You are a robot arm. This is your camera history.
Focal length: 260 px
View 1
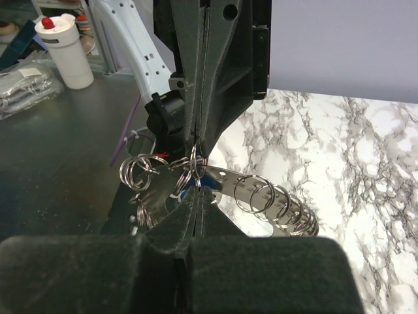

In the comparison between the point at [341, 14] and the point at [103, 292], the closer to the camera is the point at [103, 292].
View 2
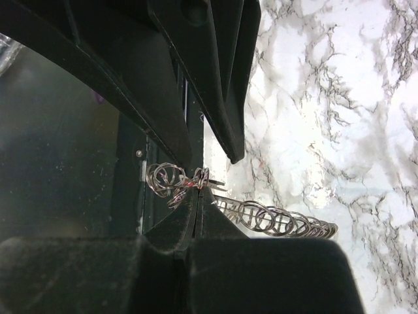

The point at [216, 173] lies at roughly 0.398 metres from the camera.
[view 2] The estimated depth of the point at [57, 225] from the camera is 0.452 metres.
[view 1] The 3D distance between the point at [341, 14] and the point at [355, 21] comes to 0.040 metres.
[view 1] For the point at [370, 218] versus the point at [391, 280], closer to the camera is the point at [391, 280].
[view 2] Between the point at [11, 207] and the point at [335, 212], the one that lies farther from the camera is the point at [11, 207].
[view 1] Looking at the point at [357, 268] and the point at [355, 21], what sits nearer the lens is the point at [357, 268].
